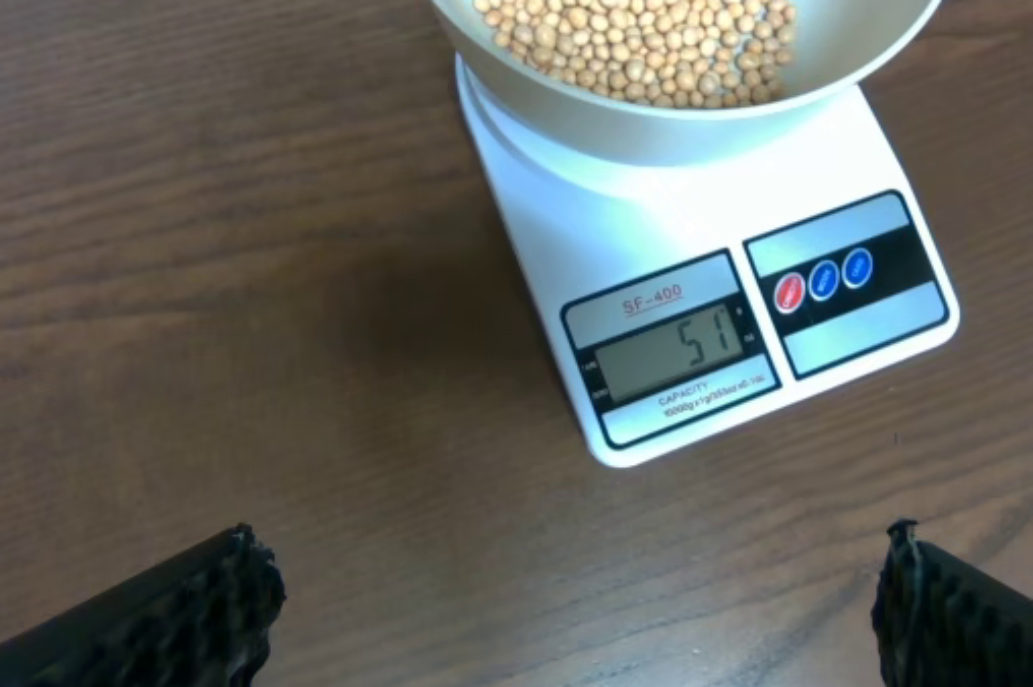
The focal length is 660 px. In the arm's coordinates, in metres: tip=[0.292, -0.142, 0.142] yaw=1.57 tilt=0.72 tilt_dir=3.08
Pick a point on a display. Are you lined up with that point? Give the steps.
Display: pixel (688, 344)
Spot straight below the gripper: (557, 544)
Offset right in the picture ≈ 0.046 m
Offset up in the picture ≈ 0.070 m
Picture right, in the arm's axes = (cos(yaw), sin(yaw)) = (cos(1.57), sin(1.57)) = (0.001, 1.000)
Picture up, in the arm's axes = (-sin(yaw), cos(yaw)) = (-1.000, 0.001)
Move = offset right × picture right + offset up × picture up = 0.046 × (0.001, 1.000) + 0.070 × (-1.000, 0.001) = (-0.070, 0.046) m
New position = tip + move = (0.292, -0.142) + (-0.070, 0.046) = (0.222, -0.096) m
Length of the move = √((-0.070)² + 0.046²) = 0.084 m
Lined up (within 0.02 m)? 0.084 ≥ 0.02, so no
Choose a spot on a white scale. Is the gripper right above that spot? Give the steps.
White scale: pixel (737, 279)
Spot straight below the gripper: (557, 544)
Offset right in the picture ≈ 0.064 m
Offset up in the picture ≈ 0.095 m
Picture right, in the arm's axes = (cos(yaw), sin(yaw)) = (cos(1.57), sin(1.57)) = (0.001, 1.000)
Picture up, in the arm's axes = (-sin(yaw), cos(yaw)) = (-1.000, 0.001)
Move = offset right × picture right + offset up × picture up = 0.064 × (0.001, 1.000) + 0.095 × (-1.000, 0.001) = (-0.095, 0.064) m
New position = tip + move = (0.292, -0.142) + (-0.095, 0.064) = (0.197, -0.078) m
Length of the move = √((-0.095)² + 0.064²) = 0.115 m
Lined up (within 0.02 m)? 0.115 ≥ 0.02, so no
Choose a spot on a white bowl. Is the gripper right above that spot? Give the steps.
White bowl: pixel (865, 15)
Spot straight below the gripper: (557, 544)
Offset right in the picture ≈ 0.096 m
Offset up in the picture ≈ 0.167 m
Picture right, in the arm's axes = (cos(yaw), sin(yaw)) = (cos(1.57), sin(1.57)) = (0.001, 1.000)
Picture up, in the arm's axes = (-sin(yaw), cos(yaw)) = (-1.000, 0.001)
Move = offset right × picture right + offset up × picture up = 0.096 × (0.001, 1.000) + 0.167 × (-1.000, 0.001) = (-0.167, 0.096) m
New position = tip + move = (0.292, -0.142) + (-0.167, 0.096) = (0.125, -0.046) m
Length of the move = √((-0.167)² + 0.096²) = 0.193 m
Lined up (within 0.02 m)? 0.193 ≥ 0.02, so no
